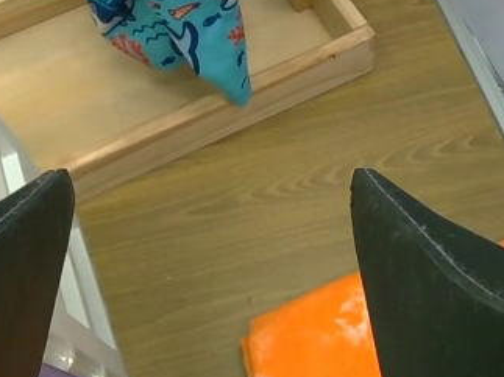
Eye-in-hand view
Right now, the orange cloth @ (311, 362) is 31.5 cm from the gripper tips.
